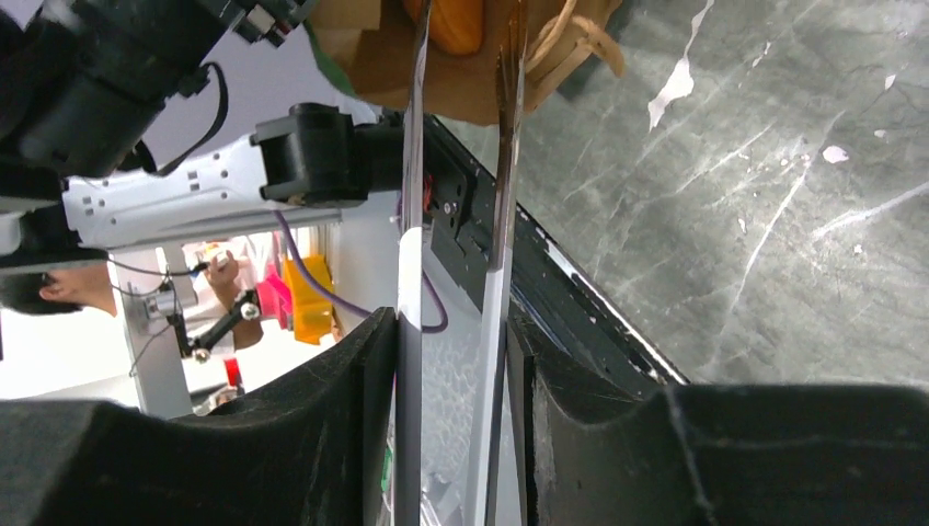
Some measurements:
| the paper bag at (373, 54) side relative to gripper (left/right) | Left |
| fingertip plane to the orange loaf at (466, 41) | 8.0 in |
